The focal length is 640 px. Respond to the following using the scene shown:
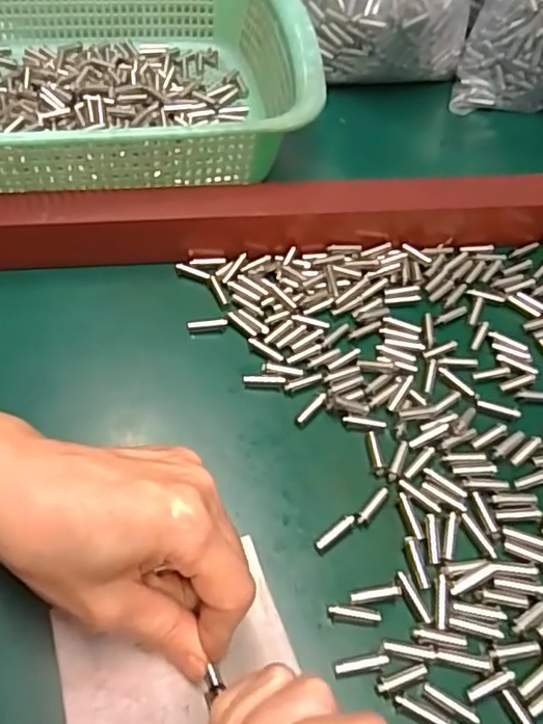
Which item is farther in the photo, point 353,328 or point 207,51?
point 207,51

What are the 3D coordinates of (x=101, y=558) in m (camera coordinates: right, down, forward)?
(-0.059, 0.065, 0.227)

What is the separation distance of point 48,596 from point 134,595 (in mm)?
30

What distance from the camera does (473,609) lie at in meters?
0.287

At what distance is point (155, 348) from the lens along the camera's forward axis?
0.345 metres

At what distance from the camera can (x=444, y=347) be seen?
35.3 cm

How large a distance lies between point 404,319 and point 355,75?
0.216 meters

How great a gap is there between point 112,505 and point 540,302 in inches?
10.56

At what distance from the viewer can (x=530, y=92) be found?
459 mm

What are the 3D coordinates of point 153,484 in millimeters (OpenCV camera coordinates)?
(-43, 42, 235)

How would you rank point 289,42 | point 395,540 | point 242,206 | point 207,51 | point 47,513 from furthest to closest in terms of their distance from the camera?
point 207,51 > point 289,42 > point 242,206 > point 395,540 > point 47,513

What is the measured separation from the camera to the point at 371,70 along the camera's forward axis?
1.499 ft

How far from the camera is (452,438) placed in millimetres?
325

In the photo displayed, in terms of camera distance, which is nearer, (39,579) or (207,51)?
(39,579)

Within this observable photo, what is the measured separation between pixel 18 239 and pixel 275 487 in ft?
0.625

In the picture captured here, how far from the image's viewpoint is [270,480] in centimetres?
31.1

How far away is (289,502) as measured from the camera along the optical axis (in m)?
0.306

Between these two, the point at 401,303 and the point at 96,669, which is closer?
the point at 96,669

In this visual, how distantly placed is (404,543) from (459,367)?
0.101m

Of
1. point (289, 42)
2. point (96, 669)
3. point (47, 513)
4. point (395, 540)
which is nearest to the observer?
point (47, 513)

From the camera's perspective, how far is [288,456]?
0.318 meters

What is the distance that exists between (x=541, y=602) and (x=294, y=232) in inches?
8.68

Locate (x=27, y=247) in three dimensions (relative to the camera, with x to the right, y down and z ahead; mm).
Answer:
(-138, -66, 347)
